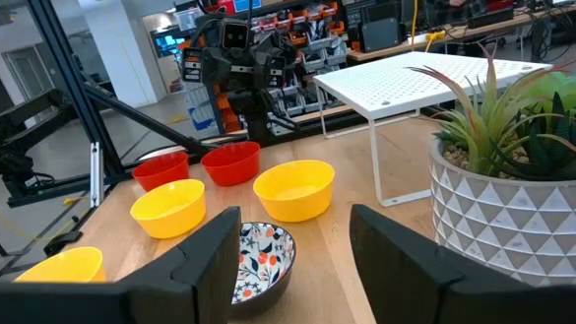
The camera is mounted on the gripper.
What's the distance from my viewpoint to the floral bowl at pixel <261, 260>? Use a full sentence. -> The distance between the lens and the floral bowl at pixel <261, 260> is 0.344 m.
How far left or right of the fingertips is the floral bowl at pixel <261, 260>? Use a full sentence. -> In the left-right direction, the floral bowl at pixel <261, 260> is displaced from the claw by 0.012 m left.
